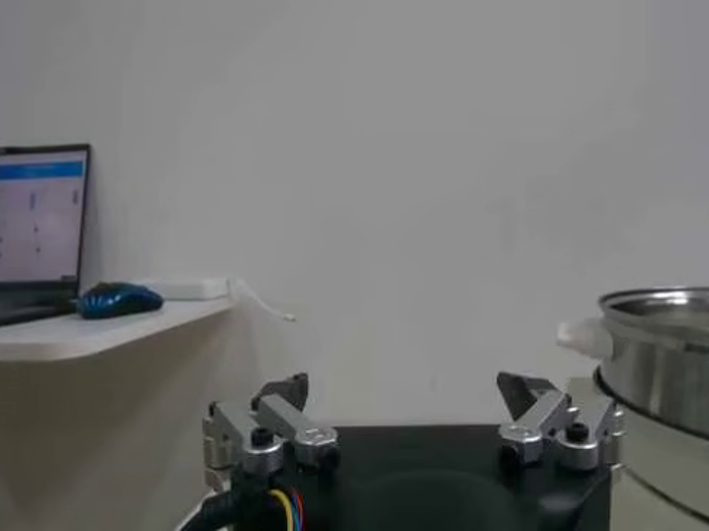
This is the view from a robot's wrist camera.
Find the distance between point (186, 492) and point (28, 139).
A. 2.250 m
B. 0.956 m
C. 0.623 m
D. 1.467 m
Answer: C
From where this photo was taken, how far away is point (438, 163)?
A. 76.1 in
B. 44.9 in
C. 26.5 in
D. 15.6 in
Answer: C
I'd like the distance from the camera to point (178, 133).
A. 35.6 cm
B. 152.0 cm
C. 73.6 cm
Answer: C
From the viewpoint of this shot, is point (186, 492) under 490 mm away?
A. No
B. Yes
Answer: A
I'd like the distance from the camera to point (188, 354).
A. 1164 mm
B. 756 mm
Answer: B
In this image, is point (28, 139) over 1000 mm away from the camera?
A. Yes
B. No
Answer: B
